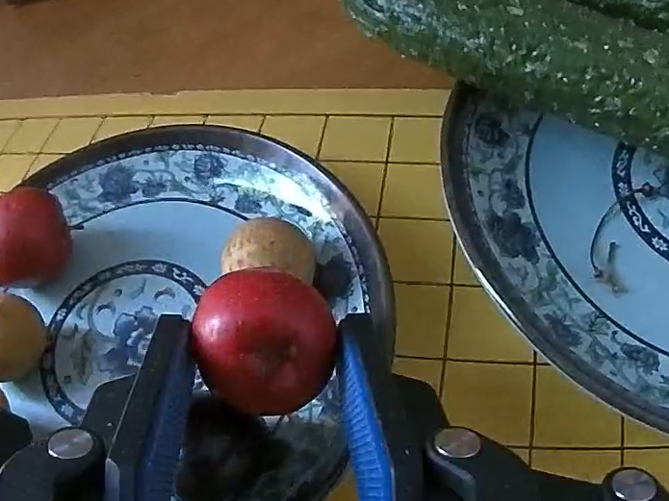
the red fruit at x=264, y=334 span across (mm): 28
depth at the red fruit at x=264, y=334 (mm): 107
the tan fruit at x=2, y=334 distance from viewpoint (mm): 146
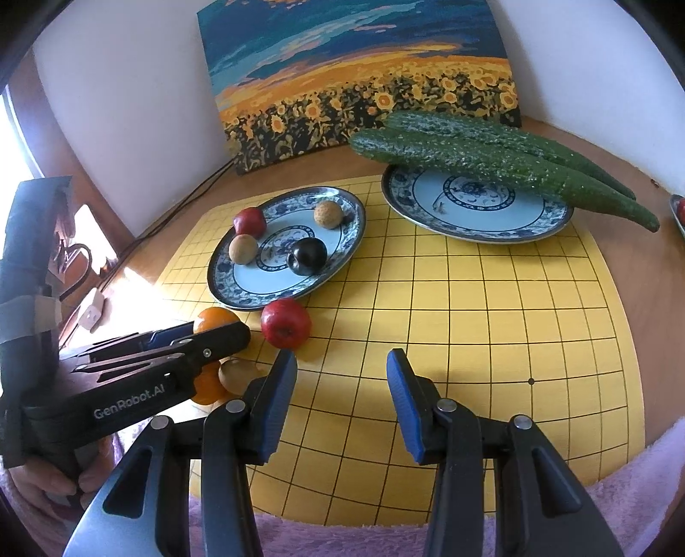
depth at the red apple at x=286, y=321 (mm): 143
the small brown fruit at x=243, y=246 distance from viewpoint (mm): 210
